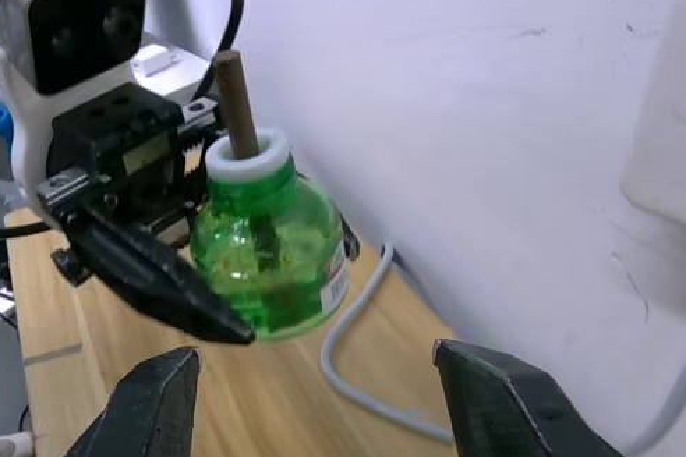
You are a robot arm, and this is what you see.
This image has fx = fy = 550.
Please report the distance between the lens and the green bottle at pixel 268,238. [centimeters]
roughly 15.2 centimeters
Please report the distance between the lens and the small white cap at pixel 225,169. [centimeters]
roughly 14.1 centimeters
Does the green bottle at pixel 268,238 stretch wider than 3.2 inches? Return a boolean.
false
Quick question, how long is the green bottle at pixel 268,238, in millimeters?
roughly 59 millimeters
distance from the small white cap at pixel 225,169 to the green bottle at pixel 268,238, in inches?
roughly 0.9 inches
